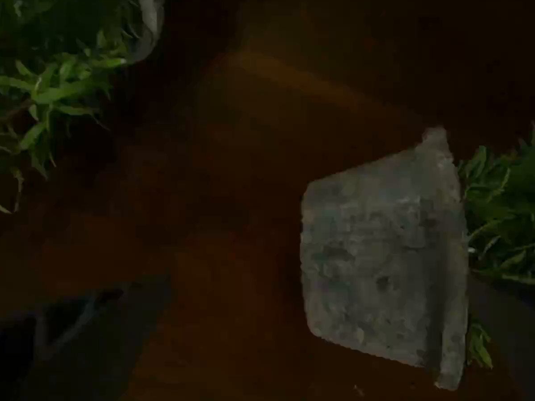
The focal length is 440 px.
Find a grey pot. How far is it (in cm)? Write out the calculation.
Pixel: (382, 223)
Opposite edges: (301, 265), (467, 257)
Size in the image = √((467 − 301)² + (265 − 257)²) = 166 px
True size ≈ 5.8 cm
Depth = focal length × true size ÷ size in the image = 440 × 5.8 ÷ 166 = 15.4 cm
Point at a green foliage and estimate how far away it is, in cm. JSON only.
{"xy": [16, 48], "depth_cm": 16.2}
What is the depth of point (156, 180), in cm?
22.2
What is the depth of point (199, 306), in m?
0.192
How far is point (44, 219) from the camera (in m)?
0.197
